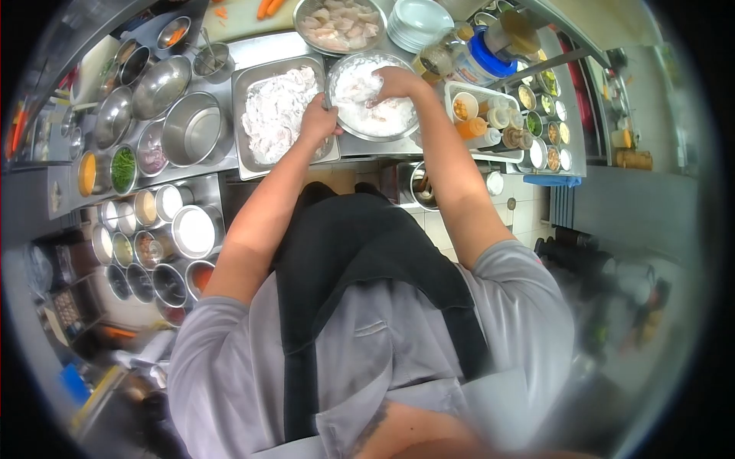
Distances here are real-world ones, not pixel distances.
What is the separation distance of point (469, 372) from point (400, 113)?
2.031 ft

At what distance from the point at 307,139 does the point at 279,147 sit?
0.607ft

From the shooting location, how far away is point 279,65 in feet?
1.793

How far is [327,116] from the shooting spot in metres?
0.456

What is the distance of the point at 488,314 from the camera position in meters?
0.187

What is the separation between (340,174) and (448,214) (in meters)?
1.074

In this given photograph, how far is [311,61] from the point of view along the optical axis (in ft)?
1.839

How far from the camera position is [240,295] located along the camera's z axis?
29.0 centimetres

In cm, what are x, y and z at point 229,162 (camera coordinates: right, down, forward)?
(-37.5, -16.5, 60.2)

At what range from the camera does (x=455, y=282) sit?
23.0 cm

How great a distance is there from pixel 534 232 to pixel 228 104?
242.6 cm

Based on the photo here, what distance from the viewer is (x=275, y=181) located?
0.400 meters

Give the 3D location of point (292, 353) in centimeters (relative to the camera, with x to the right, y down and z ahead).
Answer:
(-5.6, 11.7, 17.4)

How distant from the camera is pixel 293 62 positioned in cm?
55.6

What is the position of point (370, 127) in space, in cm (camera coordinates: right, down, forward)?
(3.4, -24.3, 59.4)

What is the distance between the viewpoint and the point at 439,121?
38.7 centimetres

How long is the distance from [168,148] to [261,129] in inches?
10.85

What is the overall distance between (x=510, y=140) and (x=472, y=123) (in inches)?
5.13
